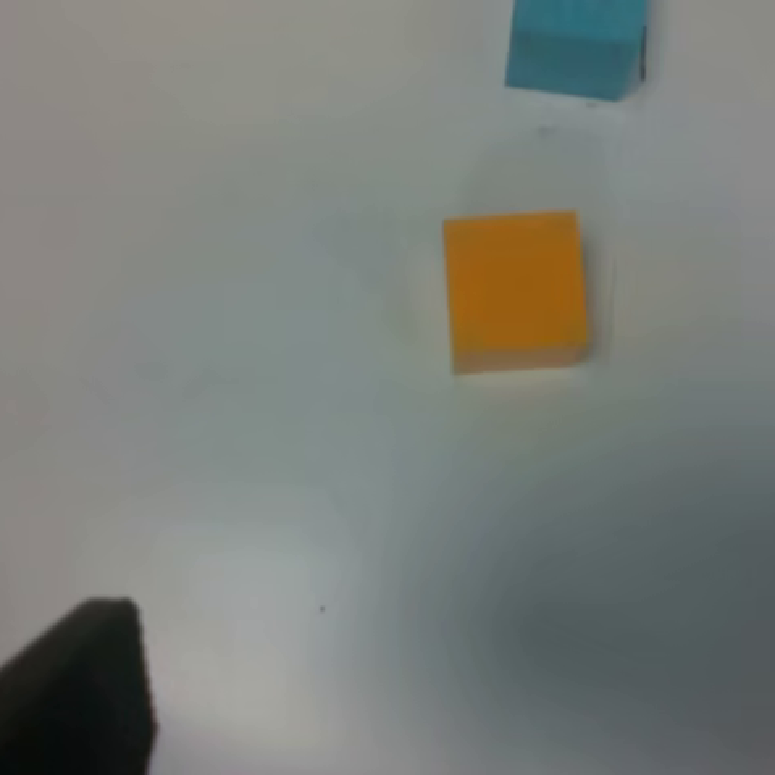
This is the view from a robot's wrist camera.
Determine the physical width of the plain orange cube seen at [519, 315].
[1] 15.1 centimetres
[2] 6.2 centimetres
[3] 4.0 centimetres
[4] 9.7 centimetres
3
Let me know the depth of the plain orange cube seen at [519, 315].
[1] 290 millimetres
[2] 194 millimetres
1
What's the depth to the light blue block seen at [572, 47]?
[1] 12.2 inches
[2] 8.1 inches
1
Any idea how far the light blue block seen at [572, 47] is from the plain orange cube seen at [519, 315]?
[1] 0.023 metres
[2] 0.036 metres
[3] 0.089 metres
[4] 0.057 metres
3
